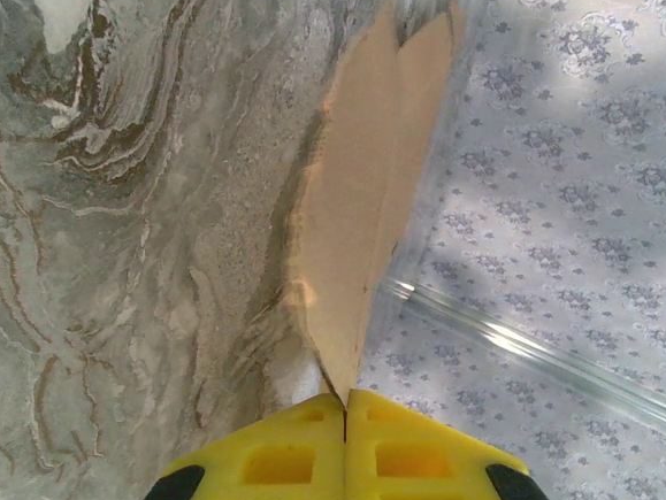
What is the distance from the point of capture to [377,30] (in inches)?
9.83

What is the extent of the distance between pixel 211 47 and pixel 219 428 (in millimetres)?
225

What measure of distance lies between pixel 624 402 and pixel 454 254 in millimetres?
360

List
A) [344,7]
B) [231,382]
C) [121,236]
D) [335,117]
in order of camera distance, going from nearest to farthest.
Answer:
[121,236] → [344,7] → [335,117] → [231,382]

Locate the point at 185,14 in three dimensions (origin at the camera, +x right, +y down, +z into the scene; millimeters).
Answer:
(-44, -71, 134)

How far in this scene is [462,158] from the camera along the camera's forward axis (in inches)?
23.73

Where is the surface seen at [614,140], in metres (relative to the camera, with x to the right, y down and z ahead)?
(0.308, -0.119, 0.487)

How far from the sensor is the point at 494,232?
2.172 ft

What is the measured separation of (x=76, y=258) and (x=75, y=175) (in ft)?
0.087

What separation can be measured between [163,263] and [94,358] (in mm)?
41

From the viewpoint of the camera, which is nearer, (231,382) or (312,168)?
(312,168)

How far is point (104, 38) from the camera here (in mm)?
115

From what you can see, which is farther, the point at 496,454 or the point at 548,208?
the point at 548,208

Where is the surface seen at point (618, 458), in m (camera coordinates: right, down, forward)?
(0.431, 0.314, 0.673)

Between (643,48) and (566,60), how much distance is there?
6.6 centimetres

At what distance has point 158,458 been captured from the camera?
23.0 centimetres

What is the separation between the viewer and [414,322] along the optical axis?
2.711 feet

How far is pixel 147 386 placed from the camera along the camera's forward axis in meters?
0.196

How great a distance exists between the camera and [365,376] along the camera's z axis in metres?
0.757

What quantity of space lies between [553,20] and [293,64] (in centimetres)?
37.2

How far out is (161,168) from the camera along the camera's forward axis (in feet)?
0.496

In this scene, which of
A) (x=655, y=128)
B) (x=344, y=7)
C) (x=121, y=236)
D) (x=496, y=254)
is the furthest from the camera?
(x=496, y=254)

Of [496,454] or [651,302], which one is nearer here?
[496,454]
